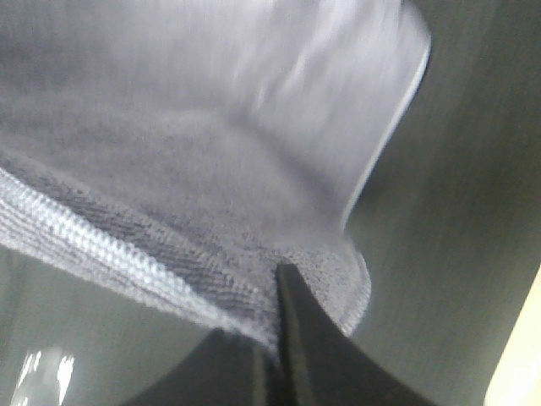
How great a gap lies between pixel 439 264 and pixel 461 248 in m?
0.017

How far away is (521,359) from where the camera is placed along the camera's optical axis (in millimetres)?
266

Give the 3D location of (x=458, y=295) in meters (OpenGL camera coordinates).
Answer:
(0.118, -0.067, -0.267)

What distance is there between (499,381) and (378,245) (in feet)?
0.370

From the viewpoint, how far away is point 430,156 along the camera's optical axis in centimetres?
26.8

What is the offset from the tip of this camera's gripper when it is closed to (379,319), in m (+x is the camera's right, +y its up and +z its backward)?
(0.070, -0.054, -0.157)

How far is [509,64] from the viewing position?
0.257m

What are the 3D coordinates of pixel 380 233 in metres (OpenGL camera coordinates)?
(0.072, -0.029, -0.275)

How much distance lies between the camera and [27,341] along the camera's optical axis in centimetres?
32.6

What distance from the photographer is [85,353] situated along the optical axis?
31.1 cm

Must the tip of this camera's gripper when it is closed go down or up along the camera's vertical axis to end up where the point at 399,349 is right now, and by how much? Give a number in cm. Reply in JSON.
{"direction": "down", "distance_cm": 7.3}

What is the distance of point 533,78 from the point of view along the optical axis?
256 mm

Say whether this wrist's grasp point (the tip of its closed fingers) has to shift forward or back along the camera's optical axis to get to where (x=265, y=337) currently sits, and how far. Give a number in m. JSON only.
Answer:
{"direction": "back", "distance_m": 0.038}

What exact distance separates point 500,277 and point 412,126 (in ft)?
0.353

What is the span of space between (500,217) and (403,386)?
0.229 m

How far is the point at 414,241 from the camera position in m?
0.271

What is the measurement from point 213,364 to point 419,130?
0.771 ft

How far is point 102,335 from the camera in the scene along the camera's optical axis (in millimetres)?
307

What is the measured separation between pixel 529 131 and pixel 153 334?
278 mm

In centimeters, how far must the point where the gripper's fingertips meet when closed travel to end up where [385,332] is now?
18.3

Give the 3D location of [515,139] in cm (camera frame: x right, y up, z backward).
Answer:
(14.8, 2.9, -25.8)

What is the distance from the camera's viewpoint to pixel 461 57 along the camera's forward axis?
0.263 meters
